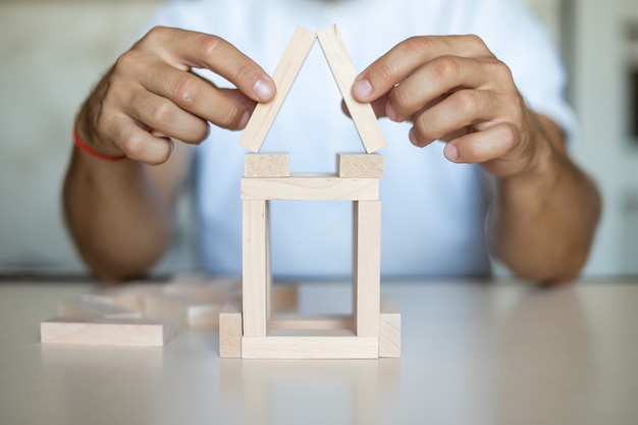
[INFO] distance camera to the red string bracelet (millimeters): 704
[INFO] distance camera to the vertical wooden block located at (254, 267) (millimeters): 584
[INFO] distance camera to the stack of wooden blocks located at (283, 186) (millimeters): 576
